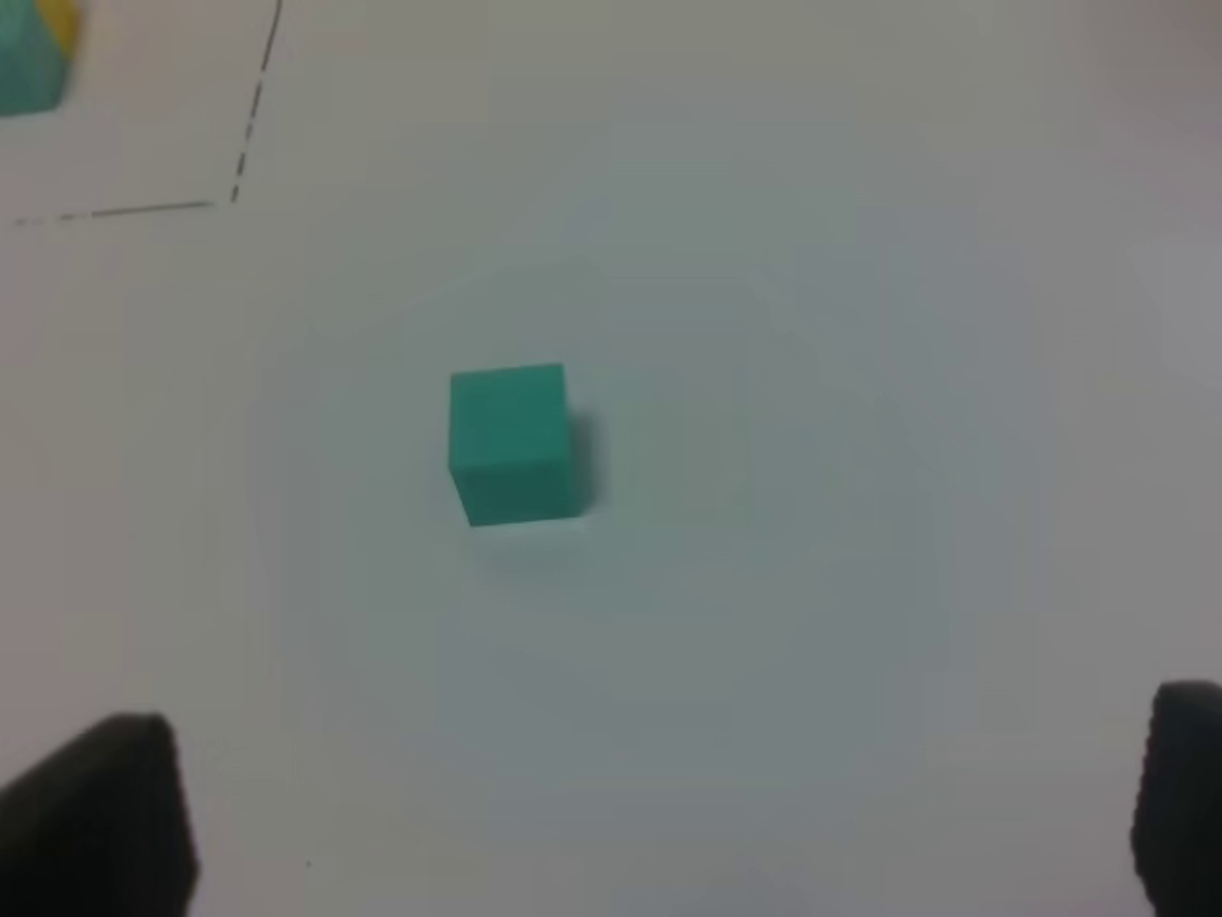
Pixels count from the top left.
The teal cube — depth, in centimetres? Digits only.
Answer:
39.0
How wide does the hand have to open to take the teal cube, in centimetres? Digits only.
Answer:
4.2
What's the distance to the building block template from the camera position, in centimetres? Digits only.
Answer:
54.8
